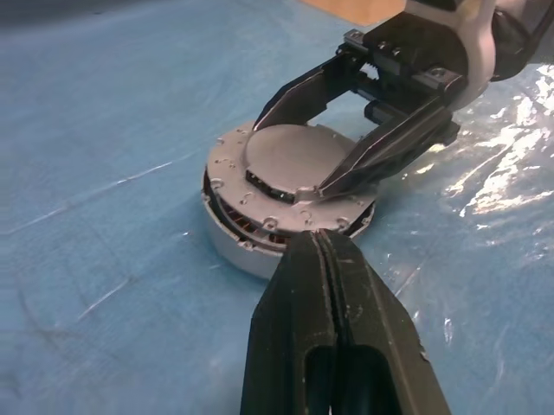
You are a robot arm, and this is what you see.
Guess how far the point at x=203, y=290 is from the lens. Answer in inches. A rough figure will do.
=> Looks like 7 in.
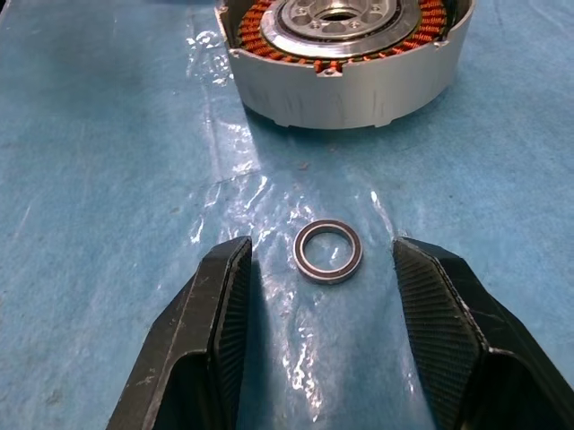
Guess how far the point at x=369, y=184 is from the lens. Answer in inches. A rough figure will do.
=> Looks like 5 in.
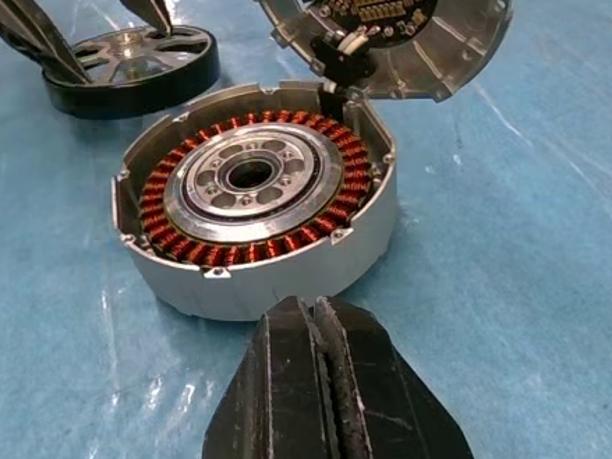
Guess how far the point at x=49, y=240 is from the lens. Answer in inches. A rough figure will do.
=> Looks like 8 in.
